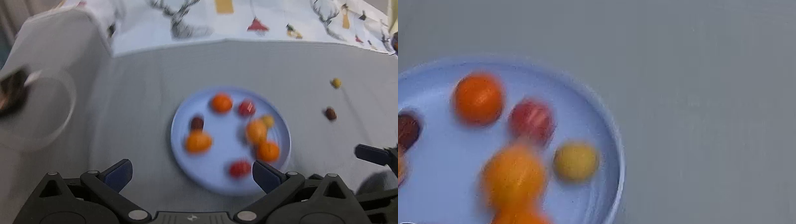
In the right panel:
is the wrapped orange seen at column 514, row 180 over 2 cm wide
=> Yep
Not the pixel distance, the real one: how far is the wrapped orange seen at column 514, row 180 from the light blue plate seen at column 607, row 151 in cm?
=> 6.3 cm
